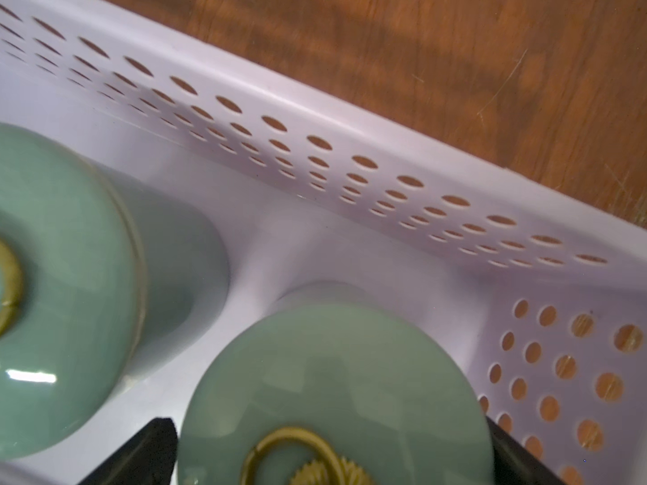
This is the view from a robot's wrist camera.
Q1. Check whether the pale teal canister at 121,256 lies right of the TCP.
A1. no

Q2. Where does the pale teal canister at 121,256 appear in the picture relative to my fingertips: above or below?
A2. above

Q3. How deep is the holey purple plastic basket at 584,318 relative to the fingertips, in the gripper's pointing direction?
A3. 0.025 m

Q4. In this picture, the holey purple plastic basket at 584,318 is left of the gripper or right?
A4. right

